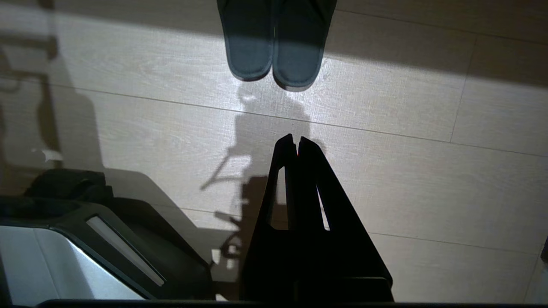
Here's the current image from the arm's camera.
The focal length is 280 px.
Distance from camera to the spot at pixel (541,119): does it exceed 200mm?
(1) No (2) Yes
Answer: (2)
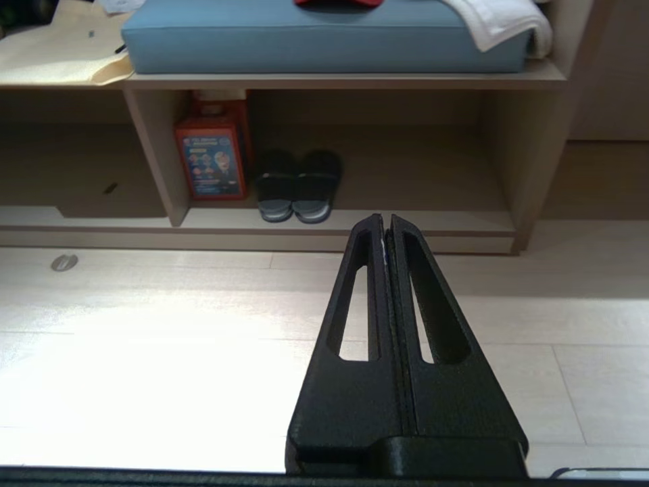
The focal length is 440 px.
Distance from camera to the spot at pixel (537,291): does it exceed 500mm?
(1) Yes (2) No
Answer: (1)
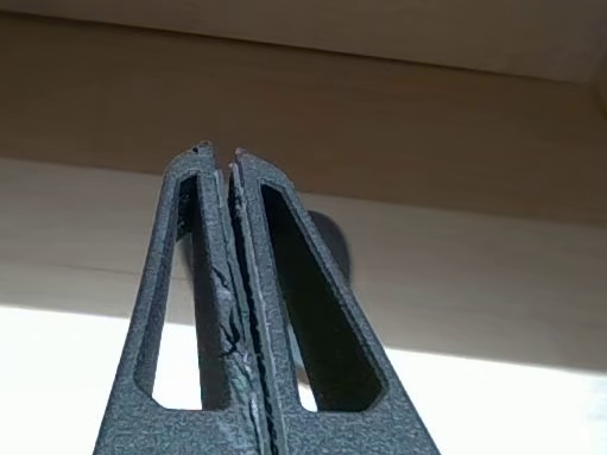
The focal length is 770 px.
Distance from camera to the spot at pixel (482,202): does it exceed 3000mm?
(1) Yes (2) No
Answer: (2)
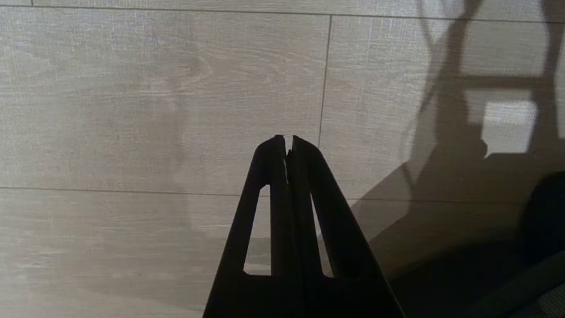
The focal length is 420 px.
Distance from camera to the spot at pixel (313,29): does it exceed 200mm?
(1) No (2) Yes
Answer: (2)
